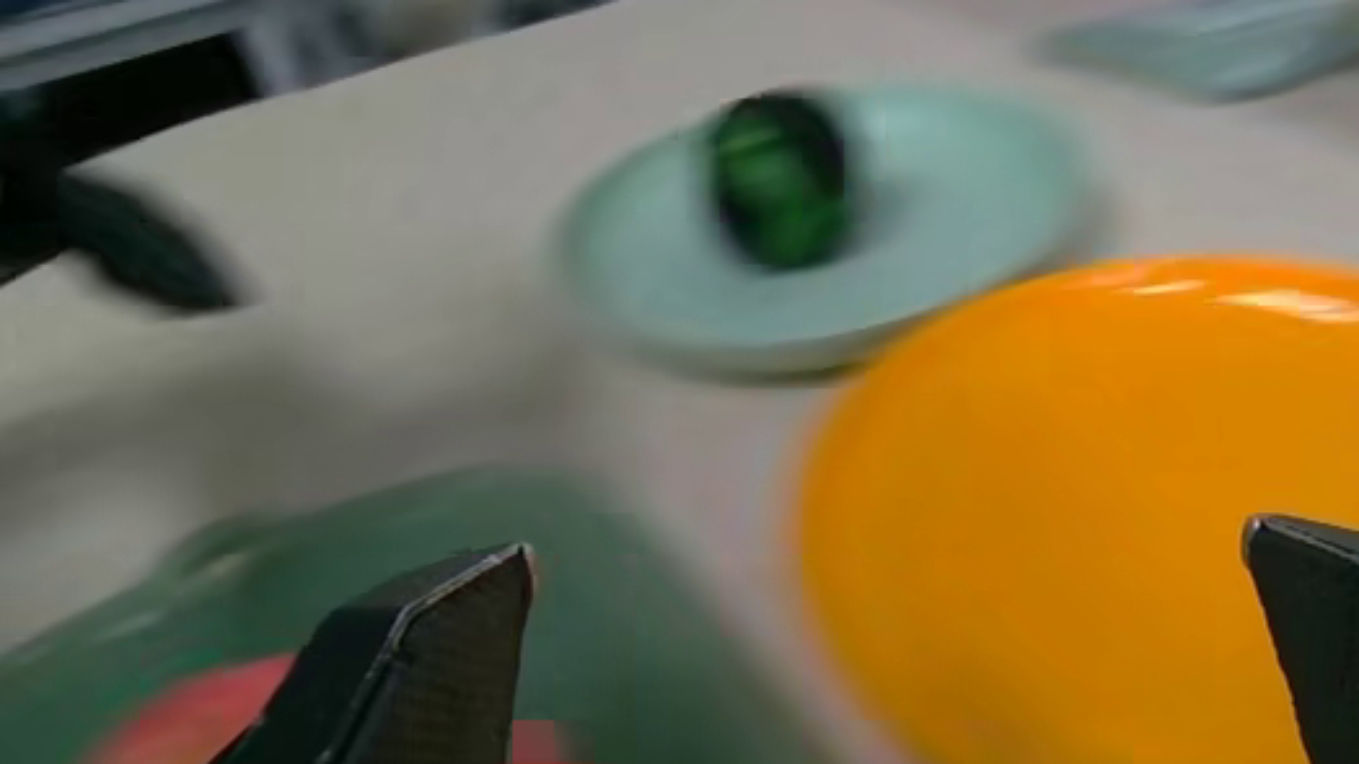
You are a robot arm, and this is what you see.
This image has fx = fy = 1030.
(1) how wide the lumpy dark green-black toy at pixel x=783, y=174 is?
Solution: Approx. 1.9 inches
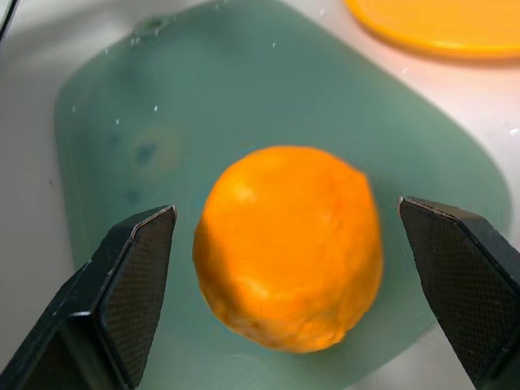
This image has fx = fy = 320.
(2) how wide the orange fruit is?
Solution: Approx. 2.2 inches
